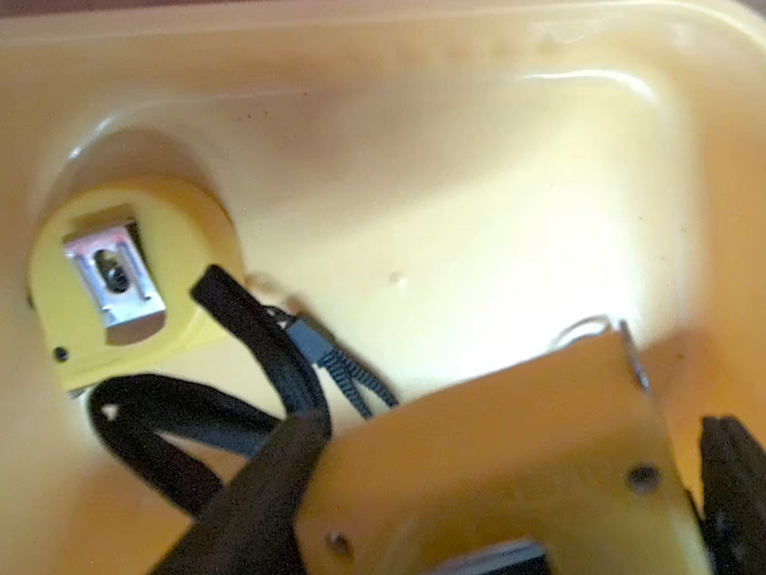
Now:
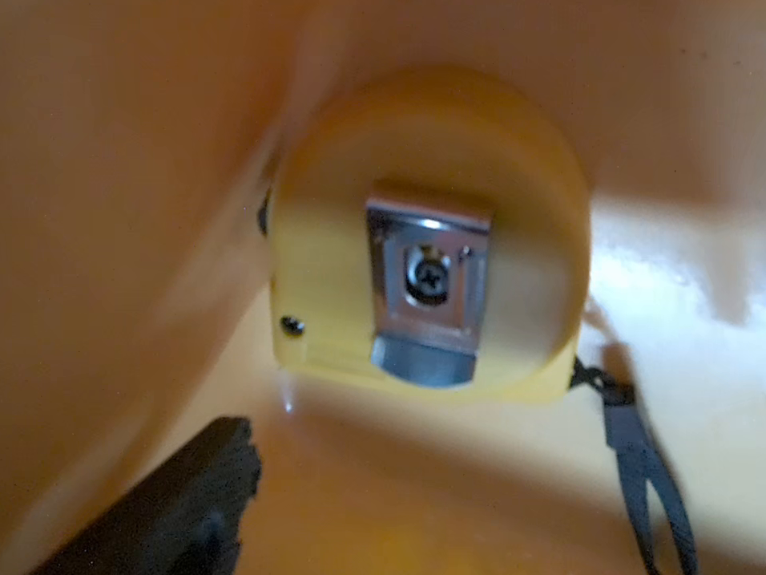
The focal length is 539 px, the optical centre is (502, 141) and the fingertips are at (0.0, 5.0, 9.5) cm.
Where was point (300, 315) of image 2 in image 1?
[63, 344]
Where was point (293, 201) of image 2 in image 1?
[35, 274]
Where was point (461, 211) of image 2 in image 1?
[110, 225]
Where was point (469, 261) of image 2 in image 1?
[123, 249]
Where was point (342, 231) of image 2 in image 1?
[63, 276]
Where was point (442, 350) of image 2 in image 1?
[144, 316]
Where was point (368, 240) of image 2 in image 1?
[78, 274]
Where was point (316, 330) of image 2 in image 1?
[74, 350]
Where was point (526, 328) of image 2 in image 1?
[186, 280]
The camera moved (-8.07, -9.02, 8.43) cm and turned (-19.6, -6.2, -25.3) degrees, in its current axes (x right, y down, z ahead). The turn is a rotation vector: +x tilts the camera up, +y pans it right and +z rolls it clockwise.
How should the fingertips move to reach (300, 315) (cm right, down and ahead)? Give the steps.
In image 1: (63, 344)
Lens distortion: small
With the camera's turn undone = (63, 344) rotated by (19.6, 6.2, 25.3) degrees = (153, -25)
Shift in y = -25 − 315 = -340 px
Pixels from centre = -25 − 141 = -166 px
Depth = (focal length × move down − pixels from centre × move ahead) ÷ shift = (539 × (-9.02) − (-166) × 8.43) ÷ (-340) = (-4861.78 − (-1399.38)) ÷ (-340) = -3462.4 ÷ (-340) = 10.2 cm
Right of the camera ≈ -3.8 cm
Down from the camera ≈ 3.1 cm
Offset = (right, down, depth) − fingertips = (-3.8, 3.1, 10.2) − (0.0, 5.0, 9.5) = (-3.8, -1.9, 0.7) cm
Between the fingers? maybe
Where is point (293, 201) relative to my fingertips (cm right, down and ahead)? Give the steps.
In image 1: (35, 274)
Lens distortion: small
With the camera's turn undone = (35, 274) rotated by (19.6, 6.2, 25.3) degrees = (141, -100)
Shift in y = -100 − 201 = -301 px
Pixels from centre = -100 − 141 = -241 px
Depth = (focal length × move down − pixels from centre × move ahead) ÷ shift = (539 × (-9.02) − (-241) × 8.43) ÷ (-301) = (-4861.78 − (-2031.63)) ÷ (-301) = -2830.15 ÷ (-301) = 9.4 cm
Right of the camera = (x − centre x) × depth ÷ focal length = (293 − 502) × 9.4 ÷ 539 = -3.6 cm
Down from the camera = (y − centre y) × depth ÷ focal length = (201 − 141) × 9.4 ÷ 539 = 1.0 cm
Offset = (right, down, depth) − fingertips = (-3.6, 1.0, 9.4) − (0.0, 5.0, 9.5) = (-3.6, -4.0, -0.1) cm
Between the fingers? no
